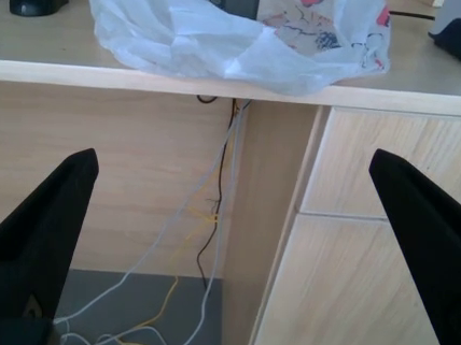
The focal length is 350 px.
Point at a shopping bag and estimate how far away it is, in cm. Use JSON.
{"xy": [222, 39], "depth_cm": 20.5}
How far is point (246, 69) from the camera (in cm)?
22.9
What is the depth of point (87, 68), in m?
0.300
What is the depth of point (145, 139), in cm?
87.6
